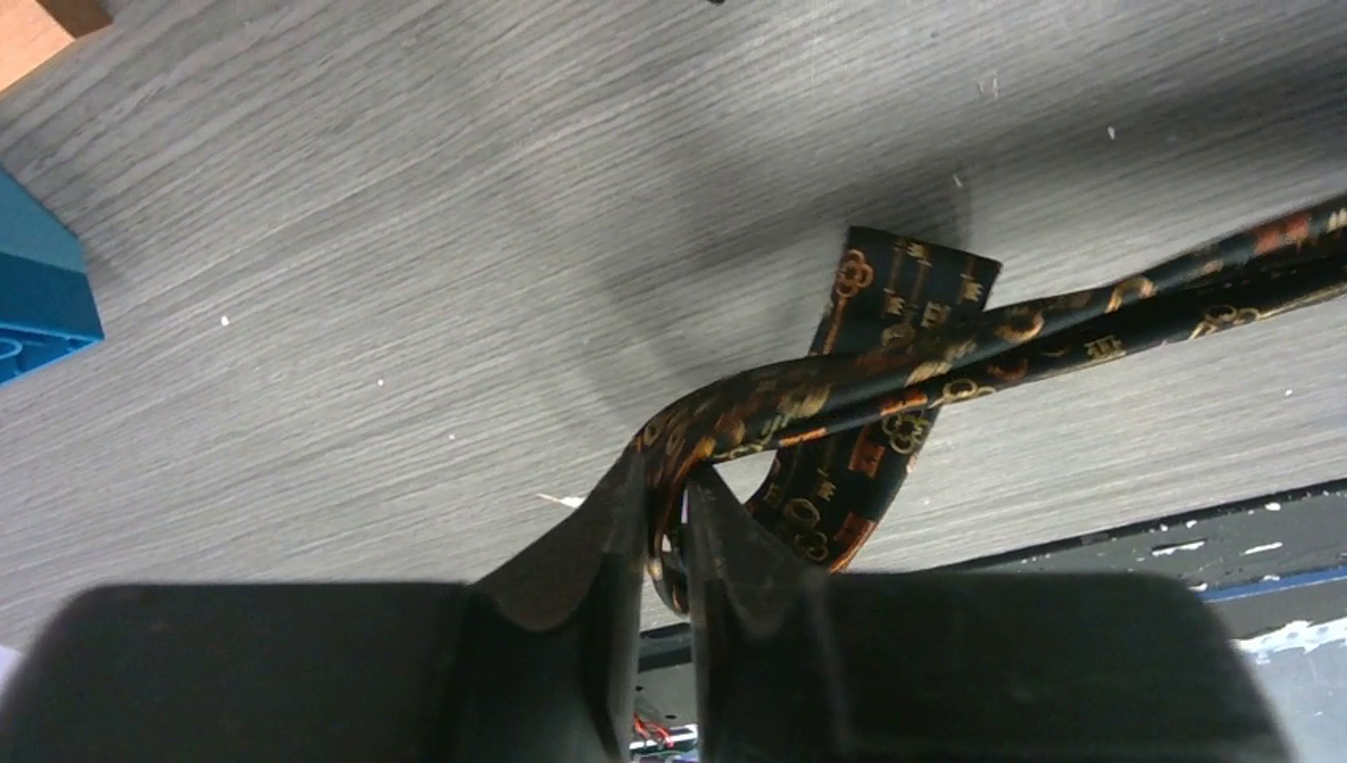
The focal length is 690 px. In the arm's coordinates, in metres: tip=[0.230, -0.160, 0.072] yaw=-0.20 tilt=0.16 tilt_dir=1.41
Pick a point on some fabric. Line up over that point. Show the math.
Fabric: at (890, 374)
Going straight down, the gripper lands at: (662, 309)
Gap right in the picture ≈ 0.047 m
Gap up in the picture ≈ 0.022 m, ignoring height (the point only appears below the landing spot because of the viewpoint)
Picture right, in the arm's axes = (cos(yaw), sin(yaw)) = (cos(-0.20), sin(-0.20)) = (0.980, -0.199)
Picture up, in the arm's axes = (-sin(yaw), cos(yaw)) = (0.199, 0.980)
Move = gap right × picture right + gap up × picture up = 0.047 × (0.980, -0.199) + 0.022 × (0.199, 0.980) = (0.050, 0.012) m
Target = tip + move = (0.230, -0.160) + (0.050, 0.012) = (0.280, -0.148) m
Distance to move = √(0.050² + 0.012²) = 0.051 m
Lined up to begin with (within 0.02 m)? 0.051 ≥ 0.02, so no
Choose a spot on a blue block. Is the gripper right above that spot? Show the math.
Blue block: at (40, 294)
Going straight down, the gripper lands at: (662, 309)
Gap right in the picture ≈ -0.149 m
Gap up in the picture ≈ 0.021 m
Picture right, in the arm's axes = (cos(yaw), sin(yaw)) = (cos(-0.20), sin(-0.20)) = (0.980, -0.199)
Picture up, in the arm's axes = (-sin(yaw), cos(yaw)) = (0.199, 0.980)
Move = gap right × picture right + gap up × picture up = -0.149 × (0.980, -0.199) + 0.021 × (0.199, 0.980) = (-0.142, 0.050) m
Target = tip + move = (0.230, -0.160) + (-0.142, 0.050) = (0.088, -0.110) m
Distance to move = √((-0.142)² + 0.050²) = 0.151 m
Lined up (within 0.02 m)? 0.151 ≥ 0.02, so no
